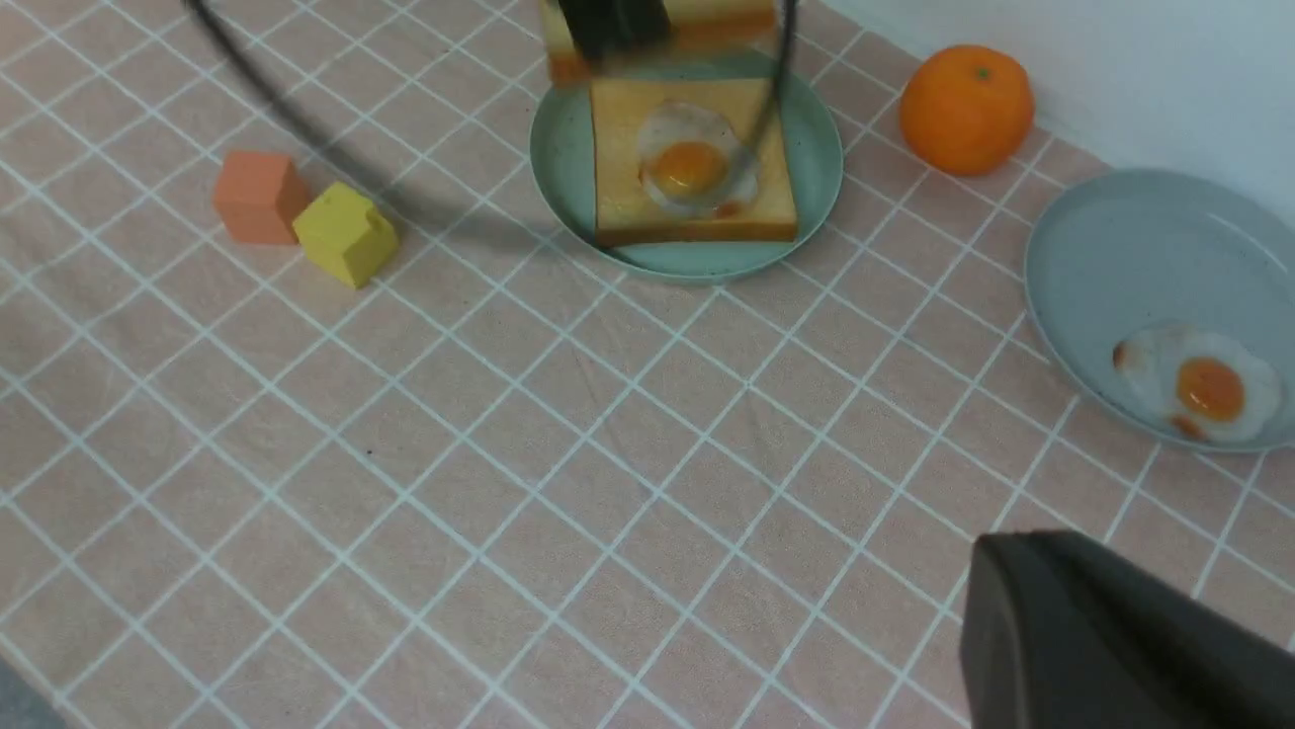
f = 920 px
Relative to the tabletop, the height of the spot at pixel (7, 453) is 0.0 centimetres.
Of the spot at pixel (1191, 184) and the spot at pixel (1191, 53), the spot at pixel (1191, 184) is lower.
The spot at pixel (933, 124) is 3.4 centimetres above the tabletop.
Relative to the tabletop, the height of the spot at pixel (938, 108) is 4.2 centimetres.
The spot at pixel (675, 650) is 0.0 centimetres above the tabletop.
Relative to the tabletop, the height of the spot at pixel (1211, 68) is 8.2 centimetres.
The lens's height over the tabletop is 43.7 centimetres.
